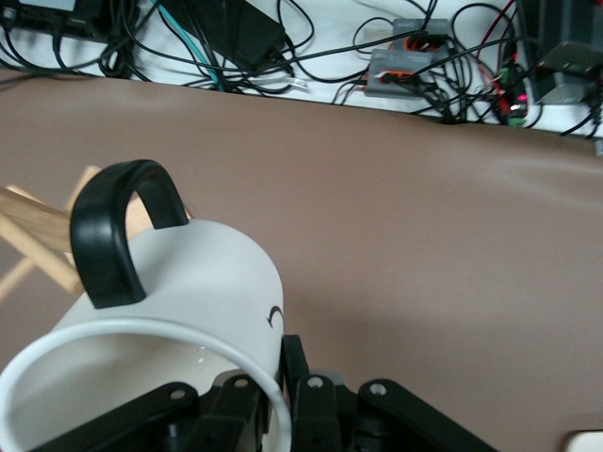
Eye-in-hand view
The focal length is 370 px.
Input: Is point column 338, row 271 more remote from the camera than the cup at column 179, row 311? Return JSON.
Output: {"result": true}
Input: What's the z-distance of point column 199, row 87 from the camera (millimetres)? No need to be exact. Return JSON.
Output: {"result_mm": 553}
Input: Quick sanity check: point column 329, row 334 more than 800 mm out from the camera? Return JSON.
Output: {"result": false}
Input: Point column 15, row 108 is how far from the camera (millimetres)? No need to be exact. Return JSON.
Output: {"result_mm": 517}
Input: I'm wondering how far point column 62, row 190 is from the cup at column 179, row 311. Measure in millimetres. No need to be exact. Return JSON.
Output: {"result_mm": 495}
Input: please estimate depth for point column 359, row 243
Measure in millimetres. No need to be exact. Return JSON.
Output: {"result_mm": 527}
